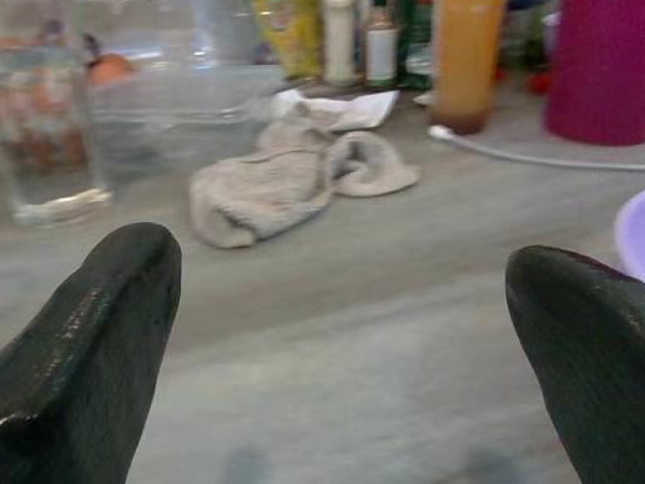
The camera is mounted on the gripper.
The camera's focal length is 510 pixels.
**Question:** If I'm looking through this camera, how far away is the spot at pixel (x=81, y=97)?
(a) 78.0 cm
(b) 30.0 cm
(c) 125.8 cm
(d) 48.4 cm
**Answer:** b

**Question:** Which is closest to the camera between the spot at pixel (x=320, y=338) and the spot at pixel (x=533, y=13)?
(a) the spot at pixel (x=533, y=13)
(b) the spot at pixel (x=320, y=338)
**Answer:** b

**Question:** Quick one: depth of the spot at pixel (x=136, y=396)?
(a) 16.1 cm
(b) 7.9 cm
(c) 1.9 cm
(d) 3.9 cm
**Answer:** b

